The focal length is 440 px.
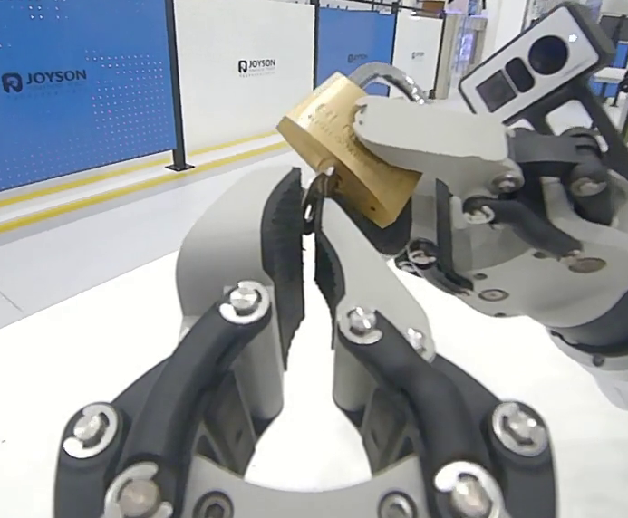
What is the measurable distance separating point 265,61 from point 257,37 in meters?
0.197

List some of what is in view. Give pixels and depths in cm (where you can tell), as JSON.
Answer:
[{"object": "brass padlock", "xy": [339, 139], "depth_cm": 12.4}, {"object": "silver shackle", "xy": [391, 77]}, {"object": "small dark key", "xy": [318, 191]}]

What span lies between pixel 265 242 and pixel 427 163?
5.6cm

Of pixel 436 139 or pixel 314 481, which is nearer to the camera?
pixel 436 139

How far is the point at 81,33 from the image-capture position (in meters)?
1.995

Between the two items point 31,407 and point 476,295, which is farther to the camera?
point 31,407

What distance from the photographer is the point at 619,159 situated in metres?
0.156

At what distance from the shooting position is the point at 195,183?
2500mm

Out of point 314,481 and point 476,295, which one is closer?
point 476,295

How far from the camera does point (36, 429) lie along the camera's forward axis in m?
0.378

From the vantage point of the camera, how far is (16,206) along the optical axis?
2.078 m

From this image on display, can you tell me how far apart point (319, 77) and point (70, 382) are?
148.54 inches

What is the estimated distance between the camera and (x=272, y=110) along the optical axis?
340.4cm

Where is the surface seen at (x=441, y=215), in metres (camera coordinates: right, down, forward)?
(0.048, -0.016, 0.162)

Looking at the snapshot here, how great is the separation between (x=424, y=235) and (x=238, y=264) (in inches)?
3.57

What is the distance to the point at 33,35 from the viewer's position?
1.840 m

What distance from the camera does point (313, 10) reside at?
3.373 m

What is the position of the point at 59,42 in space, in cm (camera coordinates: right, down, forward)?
(-121.6, -102.5, 193.6)
